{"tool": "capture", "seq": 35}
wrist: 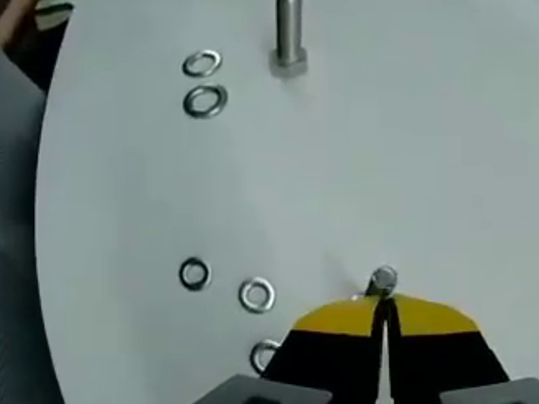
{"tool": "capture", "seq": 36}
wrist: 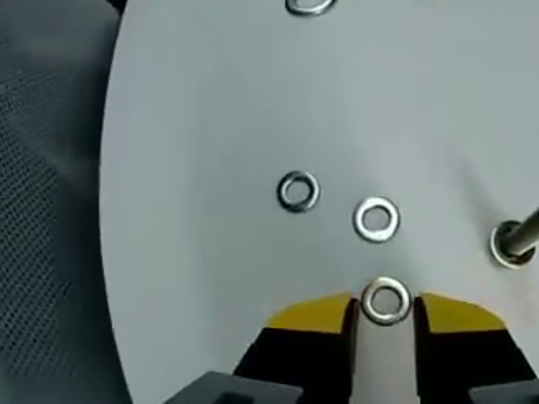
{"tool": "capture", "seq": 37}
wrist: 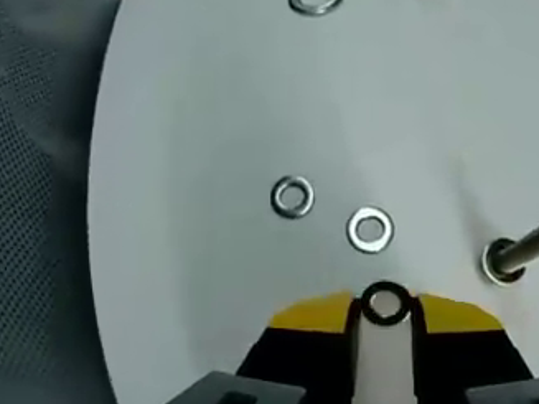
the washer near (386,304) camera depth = 13.0 centimetres
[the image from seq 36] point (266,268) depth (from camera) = 14.9 centimetres
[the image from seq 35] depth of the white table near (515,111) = 22.9 centimetres
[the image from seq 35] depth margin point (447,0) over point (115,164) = 9.0 centimetres
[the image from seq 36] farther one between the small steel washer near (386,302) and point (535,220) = the small steel washer near (386,302)
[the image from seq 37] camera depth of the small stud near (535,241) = 8.4 centimetres
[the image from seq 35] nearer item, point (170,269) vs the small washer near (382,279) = the small washer near (382,279)
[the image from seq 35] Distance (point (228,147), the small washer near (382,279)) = 15.0 centimetres
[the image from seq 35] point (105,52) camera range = 32.1 centimetres
